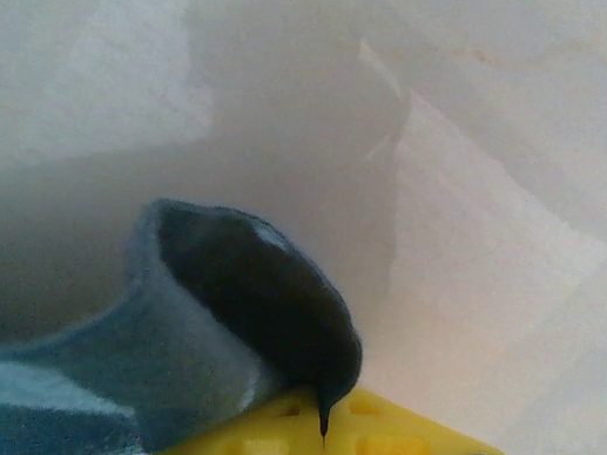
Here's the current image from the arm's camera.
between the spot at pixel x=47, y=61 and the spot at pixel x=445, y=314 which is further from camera The spot at pixel x=445, y=314
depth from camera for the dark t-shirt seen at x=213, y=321 Approximately 3.3 in
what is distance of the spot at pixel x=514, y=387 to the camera Approximately 4.2 in
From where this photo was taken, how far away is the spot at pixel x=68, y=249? Approximately 3.5 in
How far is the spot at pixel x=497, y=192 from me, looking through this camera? Approximately 3.6 in
